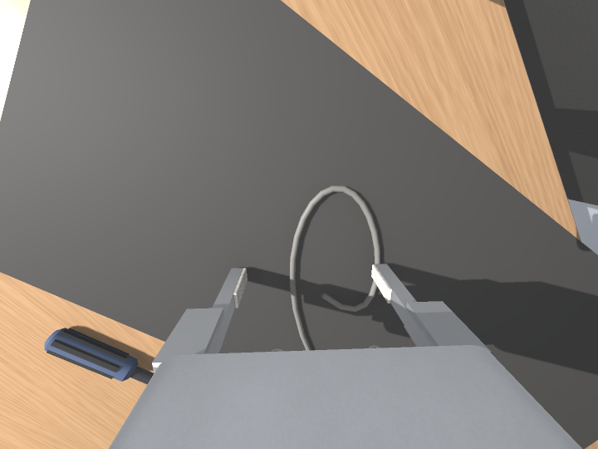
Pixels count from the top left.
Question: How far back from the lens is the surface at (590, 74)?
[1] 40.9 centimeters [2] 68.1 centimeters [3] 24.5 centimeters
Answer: [1] 40.9 centimeters

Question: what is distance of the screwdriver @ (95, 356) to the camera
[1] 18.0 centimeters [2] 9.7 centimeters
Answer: [1] 18.0 centimeters

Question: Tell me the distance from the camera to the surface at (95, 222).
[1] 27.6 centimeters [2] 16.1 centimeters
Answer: [2] 16.1 centimeters

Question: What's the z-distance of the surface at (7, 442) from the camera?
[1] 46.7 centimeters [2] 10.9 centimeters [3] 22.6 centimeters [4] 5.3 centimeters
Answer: [3] 22.6 centimeters

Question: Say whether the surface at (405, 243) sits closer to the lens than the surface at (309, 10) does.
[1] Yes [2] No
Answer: [2] No

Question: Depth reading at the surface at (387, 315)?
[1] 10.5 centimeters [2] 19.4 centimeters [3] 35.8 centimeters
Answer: [2] 19.4 centimeters

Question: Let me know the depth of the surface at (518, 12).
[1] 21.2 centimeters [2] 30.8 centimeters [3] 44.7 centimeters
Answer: [3] 44.7 centimeters

